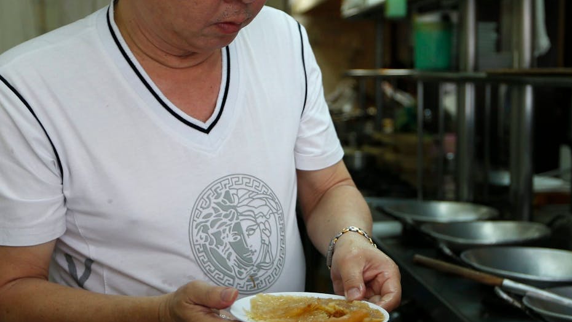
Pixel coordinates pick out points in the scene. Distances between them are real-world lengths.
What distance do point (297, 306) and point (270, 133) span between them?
382 mm

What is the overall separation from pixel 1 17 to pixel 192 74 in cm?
144

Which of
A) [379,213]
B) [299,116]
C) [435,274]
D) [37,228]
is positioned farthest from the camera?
[379,213]

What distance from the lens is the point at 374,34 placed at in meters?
8.22

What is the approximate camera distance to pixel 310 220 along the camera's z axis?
5.71 ft

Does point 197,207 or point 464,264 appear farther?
point 464,264

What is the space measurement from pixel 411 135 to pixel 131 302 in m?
3.39

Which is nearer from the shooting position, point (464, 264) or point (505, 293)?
point (505, 293)

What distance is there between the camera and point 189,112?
1.49 meters

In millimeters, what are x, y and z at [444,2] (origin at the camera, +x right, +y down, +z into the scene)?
(818, -816, 4373)

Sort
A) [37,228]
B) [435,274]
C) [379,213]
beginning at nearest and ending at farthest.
[37,228]
[435,274]
[379,213]

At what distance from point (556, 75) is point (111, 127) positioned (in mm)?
1303

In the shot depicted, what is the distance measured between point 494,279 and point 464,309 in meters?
0.10

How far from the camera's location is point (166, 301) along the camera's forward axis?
1.23 meters

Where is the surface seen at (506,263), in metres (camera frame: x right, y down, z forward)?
(0.58, 0.27, 2.20)

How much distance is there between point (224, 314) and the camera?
3.90 ft

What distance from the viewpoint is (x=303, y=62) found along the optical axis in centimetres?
170

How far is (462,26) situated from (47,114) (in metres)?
2.53

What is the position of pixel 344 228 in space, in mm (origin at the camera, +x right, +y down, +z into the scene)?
(110, 127, 1599)

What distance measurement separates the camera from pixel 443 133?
3.79m

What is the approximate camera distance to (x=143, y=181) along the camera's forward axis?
1.42 meters

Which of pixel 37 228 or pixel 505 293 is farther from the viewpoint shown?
pixel 505 293

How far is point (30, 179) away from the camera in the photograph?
4.44 feet
